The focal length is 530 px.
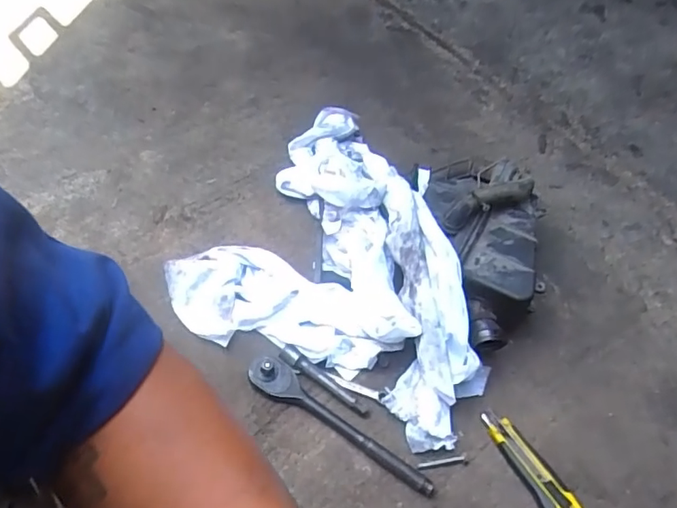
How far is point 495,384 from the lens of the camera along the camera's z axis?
0.69m

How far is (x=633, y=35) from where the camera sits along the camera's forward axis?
1112mm

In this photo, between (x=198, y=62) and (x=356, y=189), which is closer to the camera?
(x=356, y=189)

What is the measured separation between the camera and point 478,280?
0.67 metres

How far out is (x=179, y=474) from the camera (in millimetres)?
223

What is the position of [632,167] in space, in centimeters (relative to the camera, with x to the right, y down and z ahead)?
(49.6, -14.5, 92.2)

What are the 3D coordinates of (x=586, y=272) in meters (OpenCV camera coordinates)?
(0.366, 0.028, 0.805)

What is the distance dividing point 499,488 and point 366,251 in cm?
32.4

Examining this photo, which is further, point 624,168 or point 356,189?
point 624,168

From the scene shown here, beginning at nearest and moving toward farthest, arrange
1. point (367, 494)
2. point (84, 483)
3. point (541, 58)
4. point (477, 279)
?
point (84, 483)
point (367, 494)
point (477, 279)
point (541, 58)

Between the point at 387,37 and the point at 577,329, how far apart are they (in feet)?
2.30

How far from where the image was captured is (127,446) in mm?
224

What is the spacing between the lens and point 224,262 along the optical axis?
69.9 cm

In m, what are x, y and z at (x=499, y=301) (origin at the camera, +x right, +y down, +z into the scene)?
(0.198, 0.058, 0.667)

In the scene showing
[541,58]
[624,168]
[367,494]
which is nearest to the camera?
[367,494]

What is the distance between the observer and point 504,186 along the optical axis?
0.70 m

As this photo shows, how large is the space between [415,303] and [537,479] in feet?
0.78

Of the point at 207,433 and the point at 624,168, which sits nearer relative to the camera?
the point at 207,433

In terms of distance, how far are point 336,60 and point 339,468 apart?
74.1cm

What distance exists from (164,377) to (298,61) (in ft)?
2.92

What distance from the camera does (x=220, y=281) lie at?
2.263ft

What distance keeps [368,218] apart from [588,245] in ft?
1.15

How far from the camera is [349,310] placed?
0.68 meters
